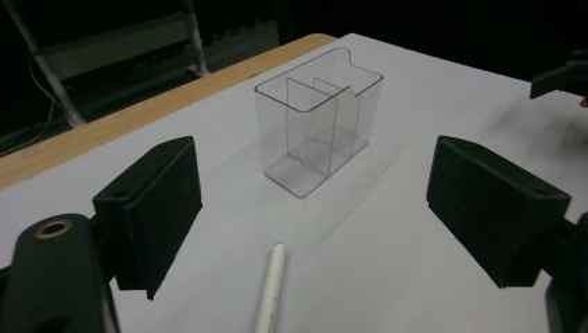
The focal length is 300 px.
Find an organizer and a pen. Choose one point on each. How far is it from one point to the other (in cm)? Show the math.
Organizer: pixel (315, 125), depth ≈ 25.2 cm
Pen: pixel (271, 292), depth ≈ 22.6 cm
Gap across the image ≈ 13.3 cm
Depth gap = 25.2 - 22.6 = 2.6 cm
Straight-line distance = √(gap across the image² + depth gap²) = √(13.3² + 2.6²) = 13.6 cm
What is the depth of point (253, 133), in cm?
39.0
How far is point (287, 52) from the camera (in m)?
0.620
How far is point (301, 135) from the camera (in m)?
0.251
